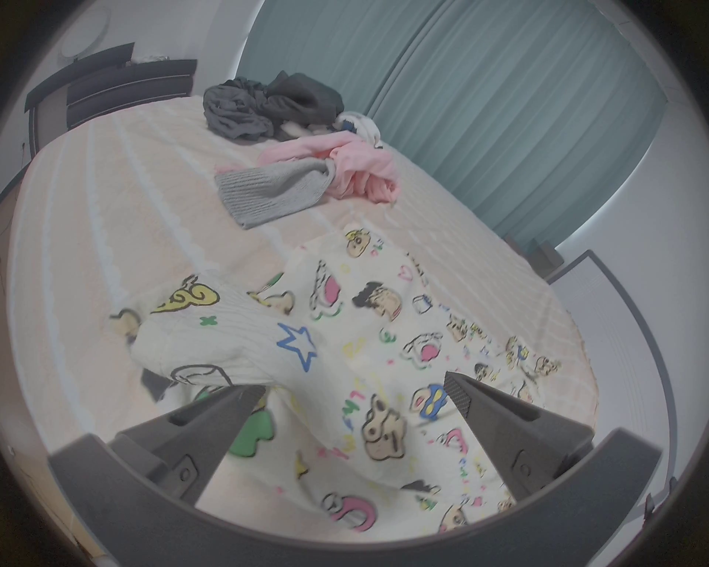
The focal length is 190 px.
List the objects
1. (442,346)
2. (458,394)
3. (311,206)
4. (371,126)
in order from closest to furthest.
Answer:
(458,394) → (442,346) → (311,206) → (371,126)

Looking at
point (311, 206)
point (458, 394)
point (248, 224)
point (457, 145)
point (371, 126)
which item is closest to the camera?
point (458, 394)

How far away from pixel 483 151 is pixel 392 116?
0.662 m

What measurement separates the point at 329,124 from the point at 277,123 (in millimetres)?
123

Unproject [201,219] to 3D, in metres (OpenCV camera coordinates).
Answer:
(-0.164, -0.069, 0.166)

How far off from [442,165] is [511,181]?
504 mm

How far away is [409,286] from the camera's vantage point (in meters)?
0.225

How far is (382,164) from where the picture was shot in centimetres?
29.8

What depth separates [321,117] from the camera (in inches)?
11.34

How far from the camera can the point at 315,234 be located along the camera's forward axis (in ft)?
0.751

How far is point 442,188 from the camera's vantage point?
95.0cm

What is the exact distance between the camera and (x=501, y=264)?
24.28 inches

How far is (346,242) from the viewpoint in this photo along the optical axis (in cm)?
22.7

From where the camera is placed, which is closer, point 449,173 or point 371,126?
point 371,126

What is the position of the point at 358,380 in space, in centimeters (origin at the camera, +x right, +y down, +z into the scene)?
(0.3, 7.5, 13.8)

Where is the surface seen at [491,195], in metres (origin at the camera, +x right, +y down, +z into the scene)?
(0.973, -0.624, 1.105)

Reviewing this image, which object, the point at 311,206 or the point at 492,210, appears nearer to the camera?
the point at 311,206

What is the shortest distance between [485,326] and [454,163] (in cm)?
127.8

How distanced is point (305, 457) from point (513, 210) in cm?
172.0

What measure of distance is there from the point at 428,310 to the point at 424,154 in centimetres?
136.1

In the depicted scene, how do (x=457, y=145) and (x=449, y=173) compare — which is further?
(x=449, y=173)

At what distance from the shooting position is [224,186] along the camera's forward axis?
0.593 feet

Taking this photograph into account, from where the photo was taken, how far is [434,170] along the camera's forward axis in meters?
1.179
